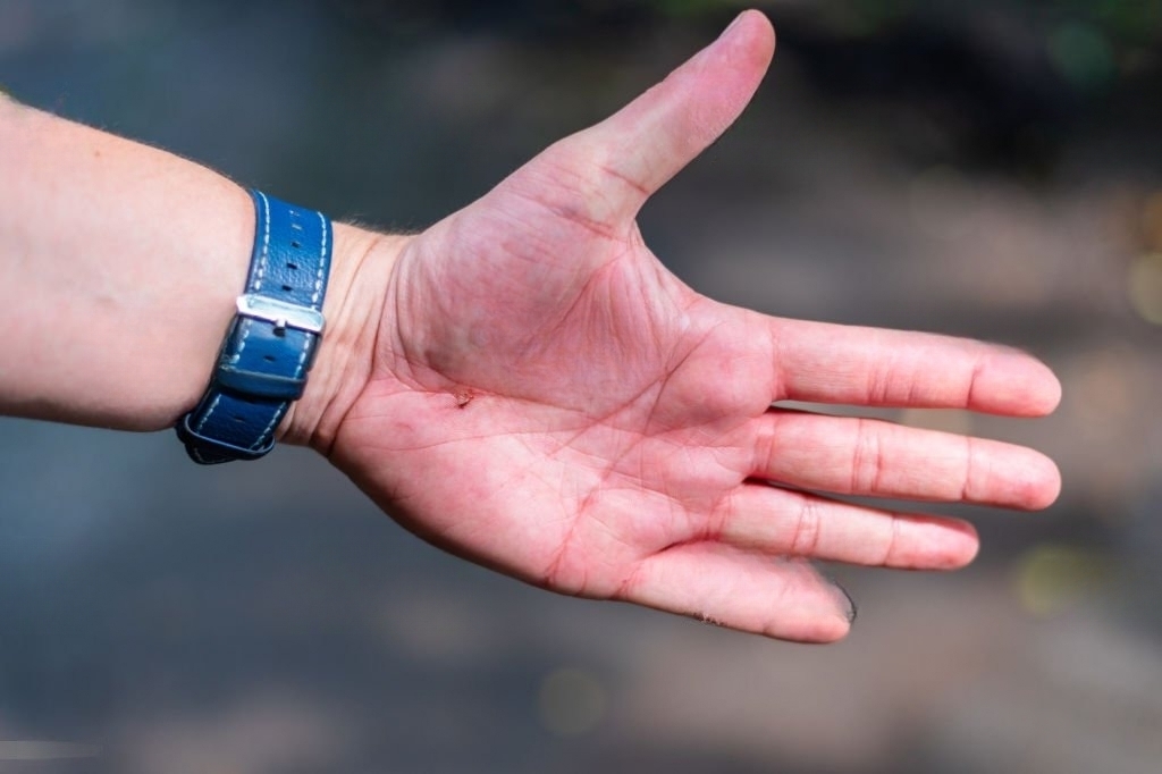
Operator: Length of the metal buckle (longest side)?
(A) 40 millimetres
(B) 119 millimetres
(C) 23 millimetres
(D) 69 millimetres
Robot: C
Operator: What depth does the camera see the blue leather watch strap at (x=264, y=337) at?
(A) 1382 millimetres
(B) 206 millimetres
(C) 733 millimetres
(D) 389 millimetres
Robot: D
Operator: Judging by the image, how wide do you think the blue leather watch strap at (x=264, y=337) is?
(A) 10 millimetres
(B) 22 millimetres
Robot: B
